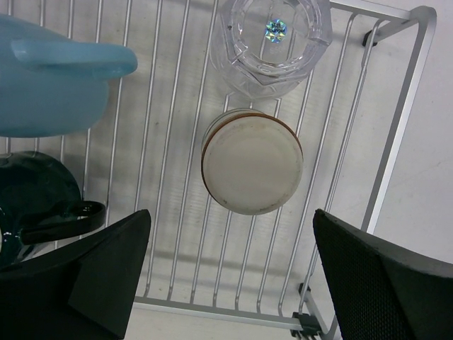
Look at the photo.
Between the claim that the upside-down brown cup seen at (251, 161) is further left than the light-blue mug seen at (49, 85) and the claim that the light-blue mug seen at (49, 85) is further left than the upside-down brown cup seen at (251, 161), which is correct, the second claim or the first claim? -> The second claim
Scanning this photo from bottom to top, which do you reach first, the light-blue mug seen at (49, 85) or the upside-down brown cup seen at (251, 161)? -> The upside-down brown cup
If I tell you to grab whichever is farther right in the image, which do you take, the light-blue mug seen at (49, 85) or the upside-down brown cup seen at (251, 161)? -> The upside-down brown cup
